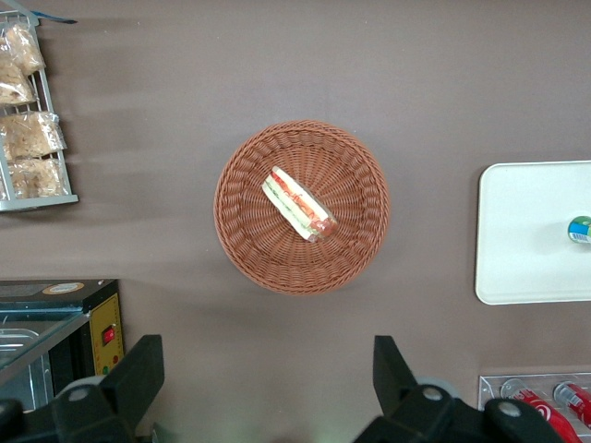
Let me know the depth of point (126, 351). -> 71.1 cm
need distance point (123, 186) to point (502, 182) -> 65.4 cm
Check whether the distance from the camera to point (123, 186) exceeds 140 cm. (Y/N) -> N
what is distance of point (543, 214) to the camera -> 62.9 cm
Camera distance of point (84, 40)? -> 57.1 cm
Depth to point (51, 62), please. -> 57.3 cm
